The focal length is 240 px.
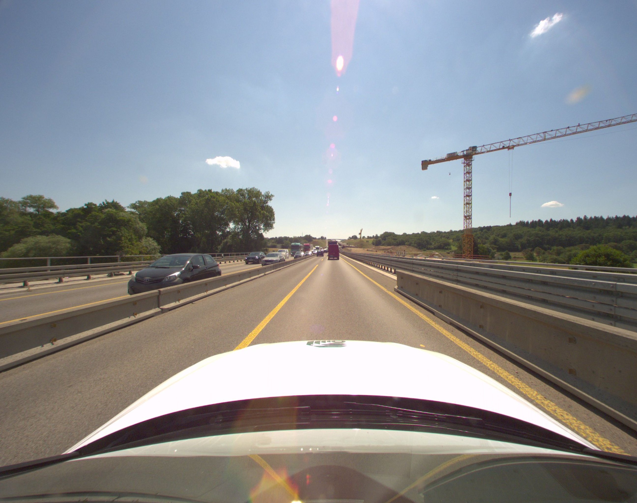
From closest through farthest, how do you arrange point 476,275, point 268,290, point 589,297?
1. point 589,297
2. point 476,275
3. point 268,290

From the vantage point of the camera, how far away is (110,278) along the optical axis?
44.8ft

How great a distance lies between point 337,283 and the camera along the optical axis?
11.4 metres

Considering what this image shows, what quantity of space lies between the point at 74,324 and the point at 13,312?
4.78 m

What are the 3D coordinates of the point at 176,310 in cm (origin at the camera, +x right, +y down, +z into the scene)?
(-389, 158, 633)

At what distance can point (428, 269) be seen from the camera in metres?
9.47

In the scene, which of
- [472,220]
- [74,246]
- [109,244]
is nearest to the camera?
[74,246]

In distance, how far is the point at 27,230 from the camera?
6881 cm

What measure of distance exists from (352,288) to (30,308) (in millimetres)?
9925

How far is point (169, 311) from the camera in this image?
6.24 metres

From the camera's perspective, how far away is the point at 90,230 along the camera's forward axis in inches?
2205

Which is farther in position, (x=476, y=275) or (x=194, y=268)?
(x=194, y=268)

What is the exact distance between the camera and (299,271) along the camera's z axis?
18060 mm

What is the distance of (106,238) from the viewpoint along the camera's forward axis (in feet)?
174

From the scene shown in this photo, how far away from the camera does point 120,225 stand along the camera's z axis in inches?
2341

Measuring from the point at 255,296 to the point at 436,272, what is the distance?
6.57 metres

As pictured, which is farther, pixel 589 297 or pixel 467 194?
pixel 467 194

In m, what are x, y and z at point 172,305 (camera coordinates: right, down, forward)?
(-4.06, 1.49, 6.44)

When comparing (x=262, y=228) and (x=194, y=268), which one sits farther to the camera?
(x=262, y=228)

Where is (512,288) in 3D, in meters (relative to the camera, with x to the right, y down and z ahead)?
(4.02, 0.80, 5.05)

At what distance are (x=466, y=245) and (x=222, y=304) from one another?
281ft

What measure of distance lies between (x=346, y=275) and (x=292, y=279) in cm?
364

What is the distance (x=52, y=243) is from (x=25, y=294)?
197 feet
